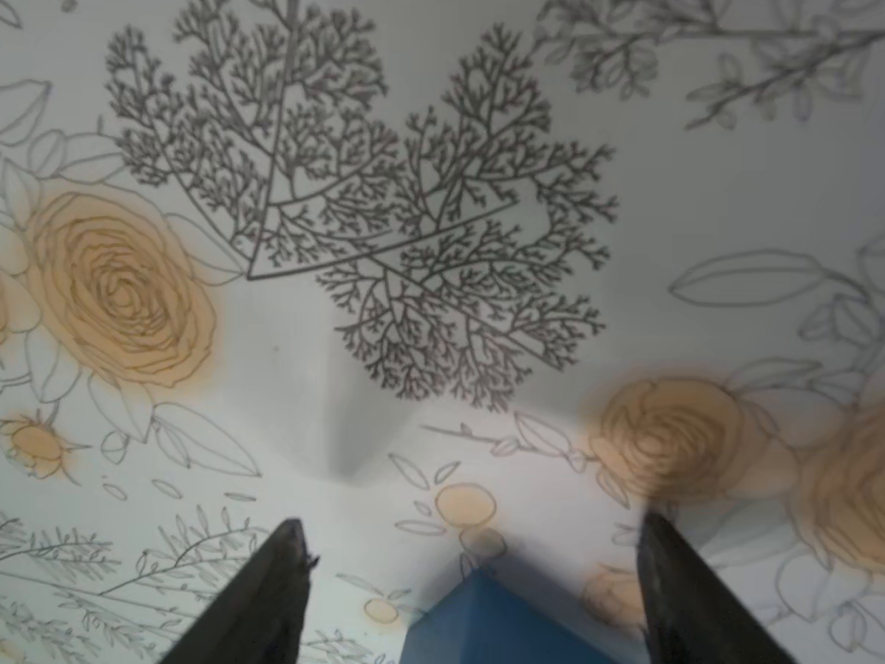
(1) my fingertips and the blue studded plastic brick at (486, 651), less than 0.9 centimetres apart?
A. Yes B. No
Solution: B.
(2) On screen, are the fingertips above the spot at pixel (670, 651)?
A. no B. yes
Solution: B.
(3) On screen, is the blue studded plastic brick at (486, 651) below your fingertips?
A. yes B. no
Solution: A.
